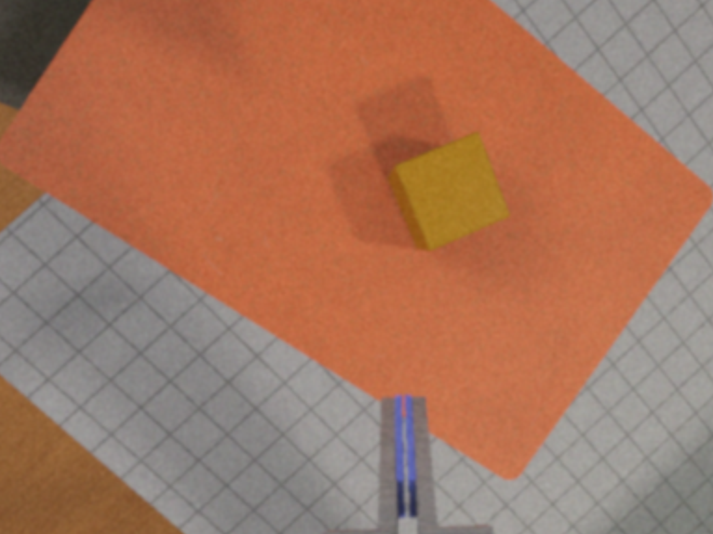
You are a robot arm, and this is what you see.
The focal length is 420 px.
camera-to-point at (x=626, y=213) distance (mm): 303
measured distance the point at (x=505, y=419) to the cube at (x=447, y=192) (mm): 187
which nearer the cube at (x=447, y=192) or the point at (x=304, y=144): cube at (x=447, y=192)
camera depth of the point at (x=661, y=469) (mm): 317
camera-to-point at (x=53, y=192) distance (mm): 303
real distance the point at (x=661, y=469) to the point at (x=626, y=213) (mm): 217
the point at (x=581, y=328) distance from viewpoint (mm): 308
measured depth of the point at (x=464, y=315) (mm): 308
